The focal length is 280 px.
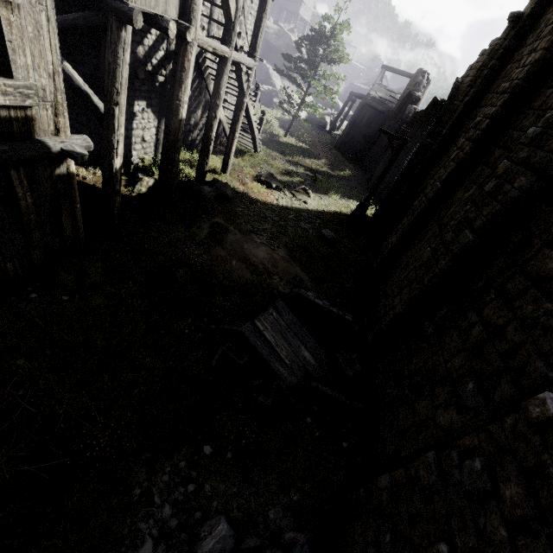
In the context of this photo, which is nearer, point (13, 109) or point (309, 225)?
point (13, 109)

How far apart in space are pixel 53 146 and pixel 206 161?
6706mm

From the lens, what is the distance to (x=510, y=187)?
5211 mm

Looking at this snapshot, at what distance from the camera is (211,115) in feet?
33.3

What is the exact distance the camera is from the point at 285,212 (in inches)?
540

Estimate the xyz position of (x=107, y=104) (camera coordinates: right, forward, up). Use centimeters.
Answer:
(-379, 621, 387)

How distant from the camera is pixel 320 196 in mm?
17047

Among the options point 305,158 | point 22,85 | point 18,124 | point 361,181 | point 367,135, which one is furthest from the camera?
point 367,135

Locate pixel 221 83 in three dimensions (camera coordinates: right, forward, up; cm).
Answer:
(-191, 961, 671)

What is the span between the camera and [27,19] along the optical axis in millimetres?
3861

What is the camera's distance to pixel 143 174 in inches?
412

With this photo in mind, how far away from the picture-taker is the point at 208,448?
5.07 metres

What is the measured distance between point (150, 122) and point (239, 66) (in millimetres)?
3946

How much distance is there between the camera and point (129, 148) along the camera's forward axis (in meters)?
10.0

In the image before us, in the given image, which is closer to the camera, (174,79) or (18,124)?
(18,124)

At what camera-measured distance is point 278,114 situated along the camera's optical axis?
2803cm

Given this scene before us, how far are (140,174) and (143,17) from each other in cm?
509

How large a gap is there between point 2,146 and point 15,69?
1.11 meters

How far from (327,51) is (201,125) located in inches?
529

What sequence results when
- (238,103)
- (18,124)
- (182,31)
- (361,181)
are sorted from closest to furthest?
(18,124) < (182,31) < (238,103) < (361,181)

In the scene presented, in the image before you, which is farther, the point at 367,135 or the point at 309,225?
the point at 367,135

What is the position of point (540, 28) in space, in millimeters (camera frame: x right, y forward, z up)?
(8741, 9156, 8226)

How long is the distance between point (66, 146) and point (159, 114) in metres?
6.80
